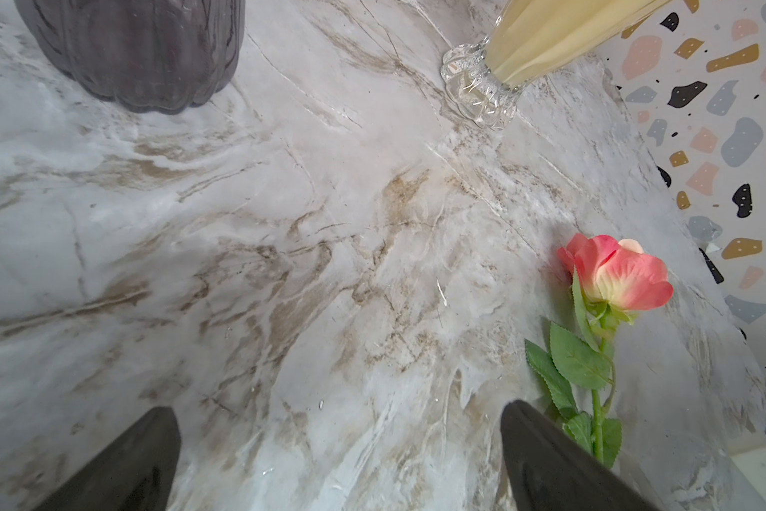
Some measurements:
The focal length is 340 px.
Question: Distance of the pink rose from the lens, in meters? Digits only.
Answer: 0.269

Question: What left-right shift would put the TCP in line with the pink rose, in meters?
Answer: 0.227 right

